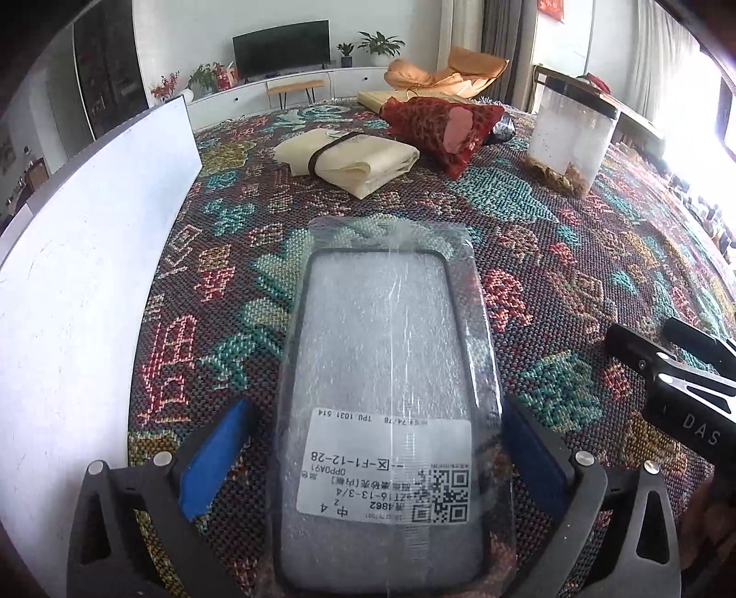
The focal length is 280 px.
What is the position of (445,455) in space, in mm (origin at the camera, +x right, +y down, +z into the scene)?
(25, 48, 87)

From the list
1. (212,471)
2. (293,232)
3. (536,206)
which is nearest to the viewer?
(212,471)

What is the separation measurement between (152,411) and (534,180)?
35.7 cm

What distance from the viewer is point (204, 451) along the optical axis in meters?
0.067

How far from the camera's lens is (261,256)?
6.39 inches

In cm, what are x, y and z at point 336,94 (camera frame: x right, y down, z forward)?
(-32.2, -201.8, 198.0)

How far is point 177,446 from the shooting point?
9.5cm

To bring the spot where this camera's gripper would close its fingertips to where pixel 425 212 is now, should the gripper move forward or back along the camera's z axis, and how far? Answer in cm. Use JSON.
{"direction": "forward", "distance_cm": 5.8}

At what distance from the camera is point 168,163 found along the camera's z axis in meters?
0.182

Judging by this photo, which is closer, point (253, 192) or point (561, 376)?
point (561, 376)

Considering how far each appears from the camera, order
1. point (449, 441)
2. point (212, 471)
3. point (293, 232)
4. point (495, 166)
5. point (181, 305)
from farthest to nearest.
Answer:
point (495, 166)
point (293, 232)
point (181, 305)
point (449, 441)
point (212, 471)

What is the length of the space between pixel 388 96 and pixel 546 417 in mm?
475

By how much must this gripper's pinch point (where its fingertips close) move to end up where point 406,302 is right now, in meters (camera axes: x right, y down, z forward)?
(0.016, -0.041, 0.002)

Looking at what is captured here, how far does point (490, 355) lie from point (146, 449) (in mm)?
169

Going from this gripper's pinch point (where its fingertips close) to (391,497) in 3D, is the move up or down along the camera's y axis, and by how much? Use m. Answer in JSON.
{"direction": "down", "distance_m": 0.023}

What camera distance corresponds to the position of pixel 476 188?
0.211m

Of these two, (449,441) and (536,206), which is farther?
(536,206)

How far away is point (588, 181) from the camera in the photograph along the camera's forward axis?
8.16 inches

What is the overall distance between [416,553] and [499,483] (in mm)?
38

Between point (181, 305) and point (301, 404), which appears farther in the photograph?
point (181, 305)

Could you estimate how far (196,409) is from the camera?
0.107 m

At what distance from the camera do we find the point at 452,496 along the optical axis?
76 mm

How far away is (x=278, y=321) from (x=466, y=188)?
0.594 feet

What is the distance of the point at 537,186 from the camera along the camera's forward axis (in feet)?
0.741

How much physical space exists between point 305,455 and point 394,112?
0.301 m

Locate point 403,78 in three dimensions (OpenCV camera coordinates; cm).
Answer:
(20.8, -160.4, 141.0)

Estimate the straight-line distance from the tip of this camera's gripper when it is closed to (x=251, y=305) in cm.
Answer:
7.6
